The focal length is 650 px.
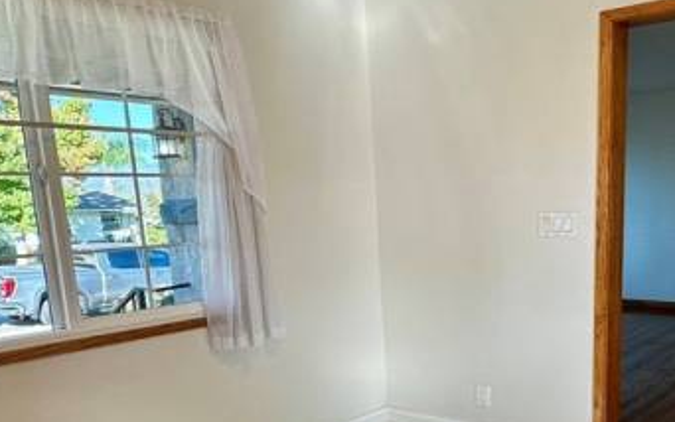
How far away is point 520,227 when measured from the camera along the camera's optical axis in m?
3.14

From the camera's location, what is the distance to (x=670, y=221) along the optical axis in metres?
6.95

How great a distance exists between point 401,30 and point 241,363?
6.27 ft

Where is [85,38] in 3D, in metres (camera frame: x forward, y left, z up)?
(2.58, 0.90, 0.60)

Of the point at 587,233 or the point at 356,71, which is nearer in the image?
the point at 587,233

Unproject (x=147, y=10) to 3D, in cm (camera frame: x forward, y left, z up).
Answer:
(274, 72, 75)

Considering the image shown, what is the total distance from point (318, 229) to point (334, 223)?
0.40 feet

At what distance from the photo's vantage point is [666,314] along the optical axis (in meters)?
6.80

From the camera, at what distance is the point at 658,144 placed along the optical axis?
276 inches

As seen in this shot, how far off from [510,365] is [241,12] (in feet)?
6.97

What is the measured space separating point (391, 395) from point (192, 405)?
52.3 inches

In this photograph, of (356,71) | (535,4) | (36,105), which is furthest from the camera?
(356,71)

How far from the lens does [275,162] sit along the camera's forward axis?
3242 millimetres

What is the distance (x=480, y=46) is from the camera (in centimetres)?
325

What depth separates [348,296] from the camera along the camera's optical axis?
3575mm

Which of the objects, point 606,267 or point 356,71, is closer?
point 606,267

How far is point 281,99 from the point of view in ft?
10.8

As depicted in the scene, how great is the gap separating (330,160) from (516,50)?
3.53 ft

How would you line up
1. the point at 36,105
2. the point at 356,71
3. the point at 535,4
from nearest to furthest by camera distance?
the point at 36,105, the point at 535,4, the point at 356,71

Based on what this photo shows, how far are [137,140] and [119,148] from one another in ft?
0.28

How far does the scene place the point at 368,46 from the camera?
3700mm

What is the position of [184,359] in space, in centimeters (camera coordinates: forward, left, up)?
(285, 66, -67)
